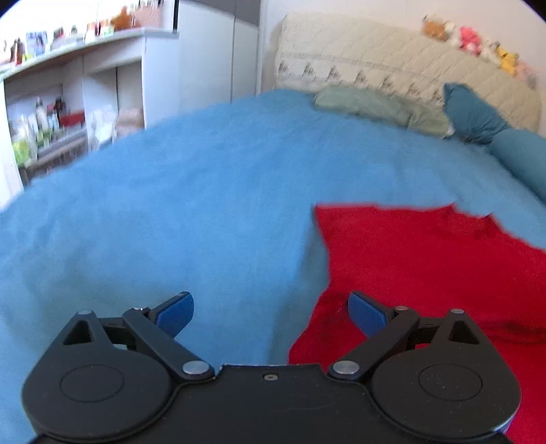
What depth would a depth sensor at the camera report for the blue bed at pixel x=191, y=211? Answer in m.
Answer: 0.259 m.
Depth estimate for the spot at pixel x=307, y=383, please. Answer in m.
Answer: The depth is 0.056 m.
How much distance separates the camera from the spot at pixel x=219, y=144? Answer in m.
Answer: Approximately 0.430 m.
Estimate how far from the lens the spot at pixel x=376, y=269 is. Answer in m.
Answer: Looks like 0.201 m.
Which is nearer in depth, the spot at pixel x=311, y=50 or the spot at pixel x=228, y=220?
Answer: The spot at pixel x=228, y=220 is closer to the camera.
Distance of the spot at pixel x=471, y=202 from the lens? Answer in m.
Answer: Maybe 0.348 m.
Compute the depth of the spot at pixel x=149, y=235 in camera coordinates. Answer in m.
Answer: 0.222 m or so.
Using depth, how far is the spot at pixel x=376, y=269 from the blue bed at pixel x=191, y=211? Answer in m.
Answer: Close to 0.191 m.
